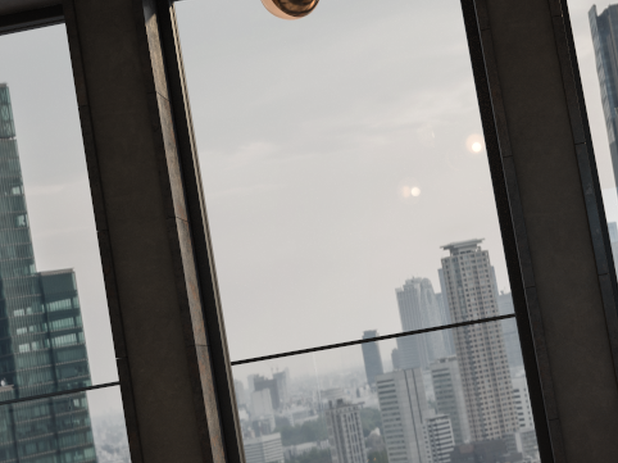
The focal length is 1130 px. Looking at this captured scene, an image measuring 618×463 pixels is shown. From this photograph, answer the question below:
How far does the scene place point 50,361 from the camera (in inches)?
224

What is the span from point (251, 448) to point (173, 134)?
1.56 m

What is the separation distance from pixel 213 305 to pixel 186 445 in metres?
0.69

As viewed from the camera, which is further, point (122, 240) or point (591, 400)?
point (122, 240)

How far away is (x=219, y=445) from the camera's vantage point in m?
5.34

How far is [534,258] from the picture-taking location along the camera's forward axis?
16.6ft

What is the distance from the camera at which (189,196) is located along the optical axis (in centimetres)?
561

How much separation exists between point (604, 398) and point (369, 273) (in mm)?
1268

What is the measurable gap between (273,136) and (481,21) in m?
1.16

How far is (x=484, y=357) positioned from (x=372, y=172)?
1.04 meters

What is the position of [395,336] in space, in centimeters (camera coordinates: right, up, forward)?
(41, -50, 540)

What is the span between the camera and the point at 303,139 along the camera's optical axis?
18.3ft

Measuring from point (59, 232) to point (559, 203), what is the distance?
8.07 feet

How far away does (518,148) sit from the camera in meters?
5.13

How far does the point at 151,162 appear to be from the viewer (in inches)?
213

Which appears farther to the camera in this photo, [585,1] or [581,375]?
[585,1]

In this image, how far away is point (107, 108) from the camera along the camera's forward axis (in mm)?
5488

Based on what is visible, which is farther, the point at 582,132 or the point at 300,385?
the point at 300,385

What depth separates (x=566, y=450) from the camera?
4939mm

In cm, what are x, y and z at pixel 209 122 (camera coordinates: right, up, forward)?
(-48, 53, 568)

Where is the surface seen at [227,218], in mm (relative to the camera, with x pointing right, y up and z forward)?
(-393, 59, 5607)
